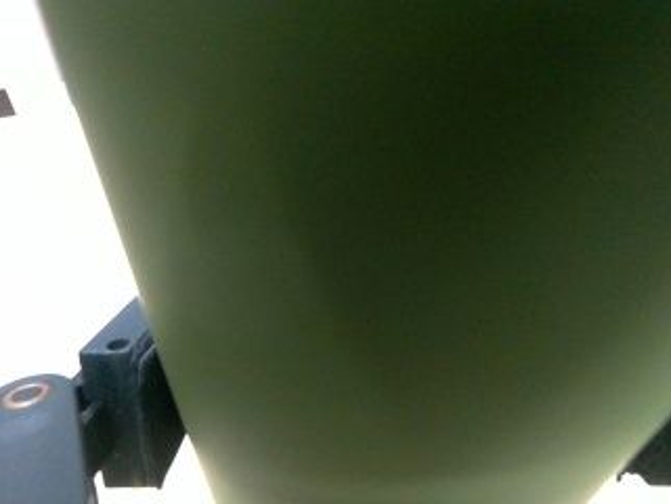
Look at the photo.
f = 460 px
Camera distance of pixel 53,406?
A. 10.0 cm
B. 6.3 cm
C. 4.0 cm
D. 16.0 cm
B.
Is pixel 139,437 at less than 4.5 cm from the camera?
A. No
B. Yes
A.
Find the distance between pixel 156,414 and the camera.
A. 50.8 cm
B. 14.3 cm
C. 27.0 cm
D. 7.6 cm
D.
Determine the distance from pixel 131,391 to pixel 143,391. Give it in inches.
0.1 in
